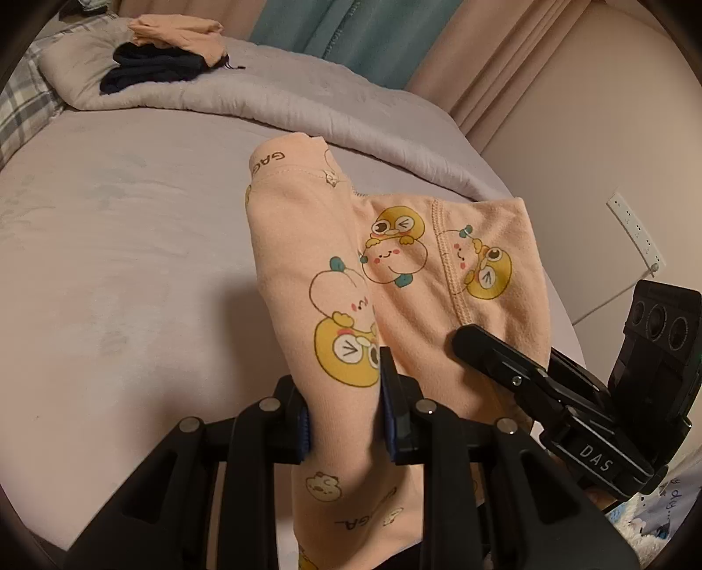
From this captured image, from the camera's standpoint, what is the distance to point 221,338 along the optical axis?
0.720 feet

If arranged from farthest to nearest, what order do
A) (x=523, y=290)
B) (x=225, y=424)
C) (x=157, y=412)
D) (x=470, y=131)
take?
1. (x=470, y=131)
2. (x=157, y=412)
3. (x=523, y=290)
4. (x=225, y=424)

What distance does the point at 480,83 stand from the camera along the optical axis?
98.0 centimetres

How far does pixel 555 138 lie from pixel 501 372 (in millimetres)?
1525

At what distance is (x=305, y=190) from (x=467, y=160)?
82.8cm

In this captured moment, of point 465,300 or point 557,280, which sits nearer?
point 465,300

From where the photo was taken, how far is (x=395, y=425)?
0.071 meters

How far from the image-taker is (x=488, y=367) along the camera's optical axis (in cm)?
12.1

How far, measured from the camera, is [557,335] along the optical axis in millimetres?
536

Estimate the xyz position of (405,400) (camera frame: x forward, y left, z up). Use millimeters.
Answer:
(81, -18, -37)

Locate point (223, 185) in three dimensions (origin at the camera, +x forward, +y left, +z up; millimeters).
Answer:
(330, 178, 143)

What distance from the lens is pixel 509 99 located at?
1.039 metres

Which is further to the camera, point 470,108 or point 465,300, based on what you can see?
point 470,108

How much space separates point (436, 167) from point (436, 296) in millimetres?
583

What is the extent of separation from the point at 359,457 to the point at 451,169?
708mm

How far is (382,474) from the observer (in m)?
0.082

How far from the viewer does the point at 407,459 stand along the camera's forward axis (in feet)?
0.212
